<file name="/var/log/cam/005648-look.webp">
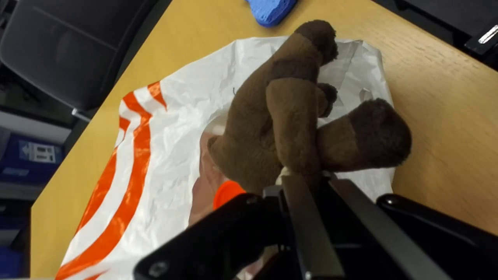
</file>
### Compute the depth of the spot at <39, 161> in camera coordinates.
I'd say 352 cm.

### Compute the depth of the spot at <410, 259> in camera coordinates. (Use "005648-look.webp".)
Its depth is about 8 cm.

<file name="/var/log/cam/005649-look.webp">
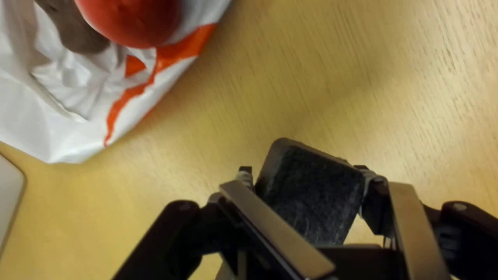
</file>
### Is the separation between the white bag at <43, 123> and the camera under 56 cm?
Yes

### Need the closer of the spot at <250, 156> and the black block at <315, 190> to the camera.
It's the black block at <315, 190>.

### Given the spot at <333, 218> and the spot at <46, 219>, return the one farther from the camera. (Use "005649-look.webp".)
I'd go with the spot at <46, 219>.

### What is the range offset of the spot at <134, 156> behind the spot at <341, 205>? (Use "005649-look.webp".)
It's 19 cm farther away.

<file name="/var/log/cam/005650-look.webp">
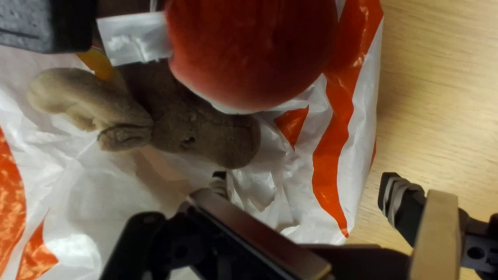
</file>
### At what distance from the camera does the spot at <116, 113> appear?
The spot at <116, 113> sits about 14 cm away.

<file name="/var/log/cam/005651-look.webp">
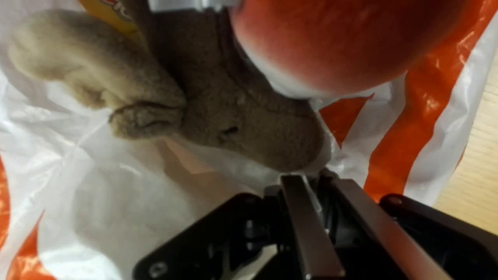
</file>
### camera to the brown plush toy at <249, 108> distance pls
Approximately 12 cm.

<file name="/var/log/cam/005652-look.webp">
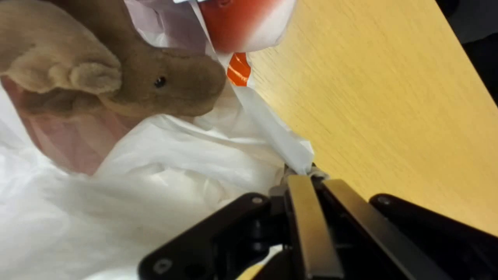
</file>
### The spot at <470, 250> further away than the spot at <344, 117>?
No

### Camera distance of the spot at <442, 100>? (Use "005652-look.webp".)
Close to 38 cm.

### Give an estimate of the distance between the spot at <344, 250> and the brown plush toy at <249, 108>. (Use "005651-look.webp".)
They're about 6 cm apart.

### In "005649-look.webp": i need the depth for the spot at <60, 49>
The depth is 25 cm.

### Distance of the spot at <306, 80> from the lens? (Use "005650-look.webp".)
It's 13 cm away.

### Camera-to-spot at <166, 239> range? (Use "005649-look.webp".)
Close to 9 cm.

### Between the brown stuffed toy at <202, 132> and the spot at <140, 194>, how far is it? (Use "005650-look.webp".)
~5 cm

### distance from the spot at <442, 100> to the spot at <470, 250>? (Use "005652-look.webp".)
Close to 35 cm.

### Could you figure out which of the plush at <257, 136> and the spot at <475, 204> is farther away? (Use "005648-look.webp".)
The spot at <475, 204> is further away.

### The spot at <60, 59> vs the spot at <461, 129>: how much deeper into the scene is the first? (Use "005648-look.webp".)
60 cm farther.

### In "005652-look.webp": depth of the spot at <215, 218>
Roughly 10 cm from the viewpoint.

